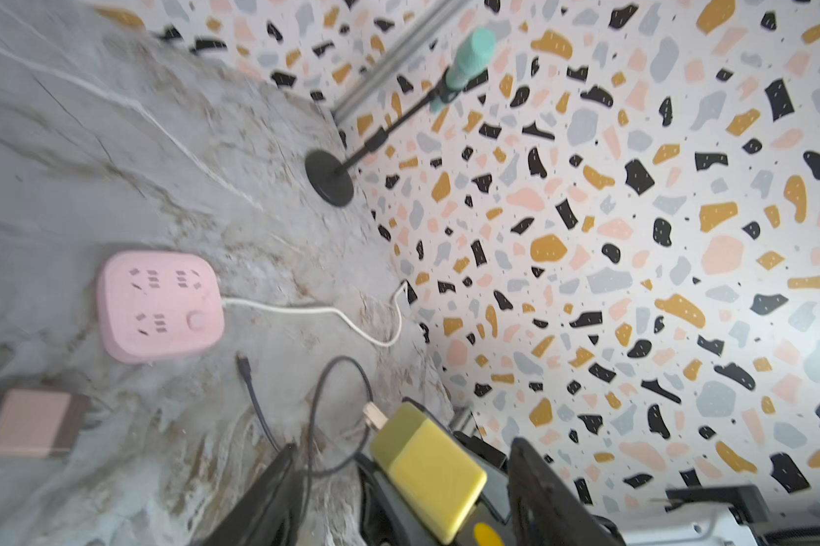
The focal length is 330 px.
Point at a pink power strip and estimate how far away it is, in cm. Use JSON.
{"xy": [161, 317], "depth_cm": 31.5}
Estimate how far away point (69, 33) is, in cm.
37.9
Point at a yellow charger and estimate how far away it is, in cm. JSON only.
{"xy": [424, 461], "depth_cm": 13.3}
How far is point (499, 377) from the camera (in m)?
0.716
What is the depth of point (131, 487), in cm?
27.8
